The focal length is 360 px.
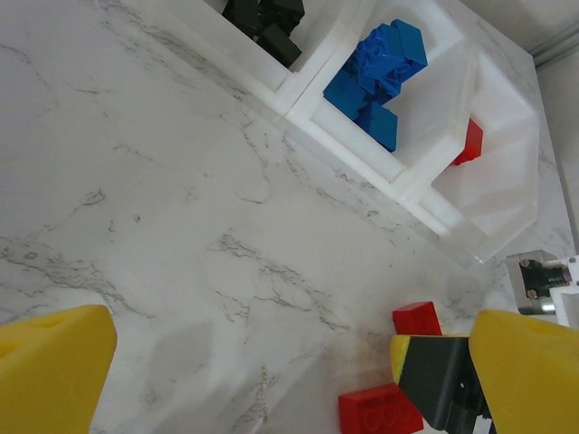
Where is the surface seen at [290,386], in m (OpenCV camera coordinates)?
(0.002, 0.118, 0.243)

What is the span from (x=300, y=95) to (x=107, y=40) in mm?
137

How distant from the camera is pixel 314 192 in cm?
29.7

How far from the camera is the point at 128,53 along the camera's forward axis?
24.3cm

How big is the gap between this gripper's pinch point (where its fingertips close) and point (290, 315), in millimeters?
167

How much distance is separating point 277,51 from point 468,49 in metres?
0.194

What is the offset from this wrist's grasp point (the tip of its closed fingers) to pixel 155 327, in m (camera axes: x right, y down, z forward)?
(-0.080, 0.037, 0.113)

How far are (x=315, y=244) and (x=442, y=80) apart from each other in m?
0.203

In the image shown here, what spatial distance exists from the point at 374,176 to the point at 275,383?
0.575 ft

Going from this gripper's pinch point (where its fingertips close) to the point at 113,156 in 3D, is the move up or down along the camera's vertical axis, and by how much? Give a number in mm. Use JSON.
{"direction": "up", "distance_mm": 67}

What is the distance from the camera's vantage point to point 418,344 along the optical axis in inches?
9.37

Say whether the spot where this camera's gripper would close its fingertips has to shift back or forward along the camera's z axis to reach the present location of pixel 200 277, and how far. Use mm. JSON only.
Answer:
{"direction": "forward", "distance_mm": 135}

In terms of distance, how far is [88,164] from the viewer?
0.212 meters

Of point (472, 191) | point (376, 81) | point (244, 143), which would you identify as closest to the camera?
point (244, 143)

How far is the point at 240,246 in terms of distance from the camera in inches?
9.85

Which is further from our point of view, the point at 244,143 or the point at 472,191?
the point at 472,191

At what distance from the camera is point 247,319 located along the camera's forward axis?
0.239 m

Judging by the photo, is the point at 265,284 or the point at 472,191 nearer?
the point at 265,284

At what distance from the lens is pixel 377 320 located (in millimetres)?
297

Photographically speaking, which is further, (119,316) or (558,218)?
(558,218)

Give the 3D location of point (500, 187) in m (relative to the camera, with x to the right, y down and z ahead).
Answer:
(0.219, -0.029, 0.363)

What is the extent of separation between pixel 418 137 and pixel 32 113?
284 mm

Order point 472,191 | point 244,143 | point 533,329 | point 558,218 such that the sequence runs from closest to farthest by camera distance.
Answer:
point 533,329
point 244,143
point 472,191
point 558,218

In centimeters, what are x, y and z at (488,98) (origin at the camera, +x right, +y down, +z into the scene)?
(21.6, -12.7, 38.0)

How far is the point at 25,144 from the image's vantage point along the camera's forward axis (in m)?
0.198

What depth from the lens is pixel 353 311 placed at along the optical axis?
0.286m

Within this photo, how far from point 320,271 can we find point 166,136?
0.152 metres
